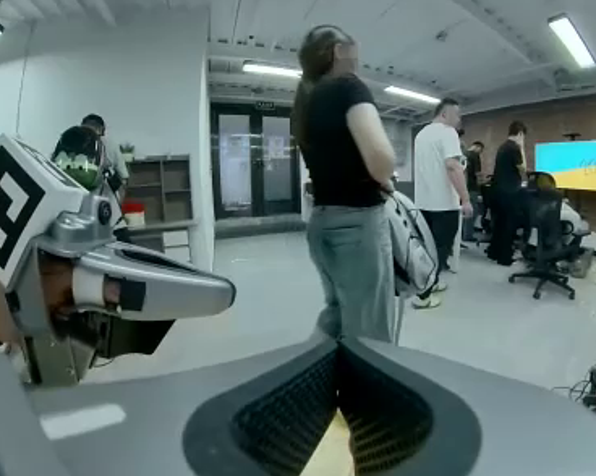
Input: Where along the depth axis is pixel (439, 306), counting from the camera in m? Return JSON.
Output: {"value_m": 1.90}
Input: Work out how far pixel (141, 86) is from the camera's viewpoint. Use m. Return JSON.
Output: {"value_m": 2.14}
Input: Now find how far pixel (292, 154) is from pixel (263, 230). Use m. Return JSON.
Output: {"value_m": 1.94}
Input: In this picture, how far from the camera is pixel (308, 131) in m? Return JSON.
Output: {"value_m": 0.72}
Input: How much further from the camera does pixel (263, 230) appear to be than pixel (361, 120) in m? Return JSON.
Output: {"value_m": 4.70}
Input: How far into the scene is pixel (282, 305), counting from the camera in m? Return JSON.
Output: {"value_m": 2.23}
